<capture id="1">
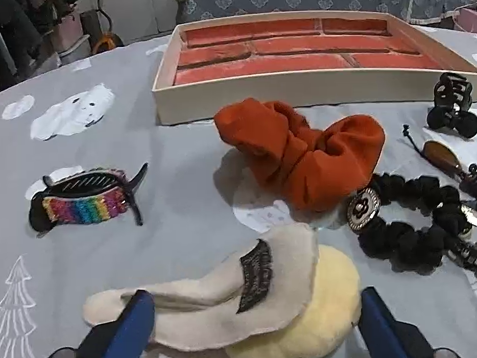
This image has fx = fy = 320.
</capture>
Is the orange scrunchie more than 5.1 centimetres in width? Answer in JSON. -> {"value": true}
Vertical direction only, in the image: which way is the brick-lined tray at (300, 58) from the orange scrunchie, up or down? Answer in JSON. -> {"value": "up"}
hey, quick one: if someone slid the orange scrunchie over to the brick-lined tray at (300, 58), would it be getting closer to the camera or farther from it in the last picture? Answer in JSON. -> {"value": "farther"}
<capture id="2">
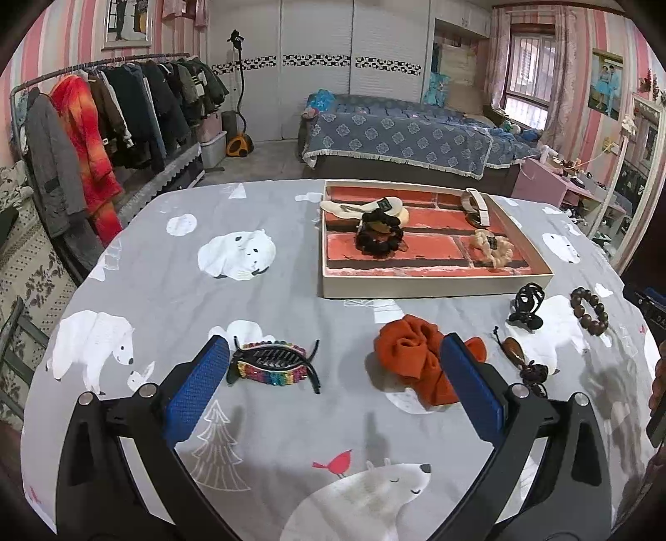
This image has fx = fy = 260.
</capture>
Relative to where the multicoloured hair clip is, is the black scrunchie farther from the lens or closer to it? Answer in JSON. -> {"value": "farther"}
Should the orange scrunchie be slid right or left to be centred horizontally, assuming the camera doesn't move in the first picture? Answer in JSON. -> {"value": "left"}
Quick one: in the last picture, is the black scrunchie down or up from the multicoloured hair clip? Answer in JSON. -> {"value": "up"}
